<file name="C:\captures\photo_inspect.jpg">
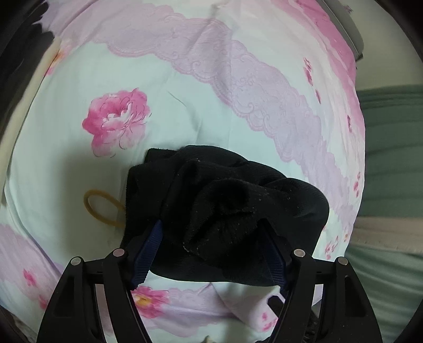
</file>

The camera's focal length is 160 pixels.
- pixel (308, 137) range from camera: 11 inches
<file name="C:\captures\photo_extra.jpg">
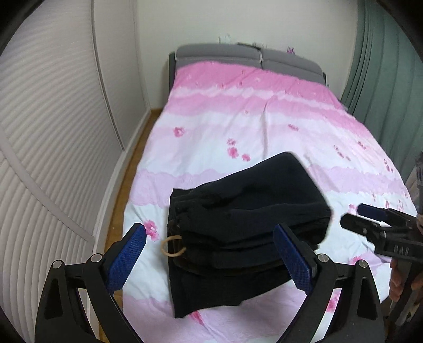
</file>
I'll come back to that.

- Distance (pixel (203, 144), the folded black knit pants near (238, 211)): 17 inches
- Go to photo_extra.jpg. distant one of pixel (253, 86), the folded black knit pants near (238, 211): pixel (253, 86)
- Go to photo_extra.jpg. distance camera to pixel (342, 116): 36 inches
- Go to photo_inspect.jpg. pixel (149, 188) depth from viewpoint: 5 inches
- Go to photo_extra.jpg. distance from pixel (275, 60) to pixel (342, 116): 39 inches
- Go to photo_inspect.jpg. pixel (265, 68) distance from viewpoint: 8 inches
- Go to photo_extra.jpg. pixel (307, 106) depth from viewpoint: 36 inches
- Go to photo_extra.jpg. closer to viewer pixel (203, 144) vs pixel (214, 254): pixel (214, 254)
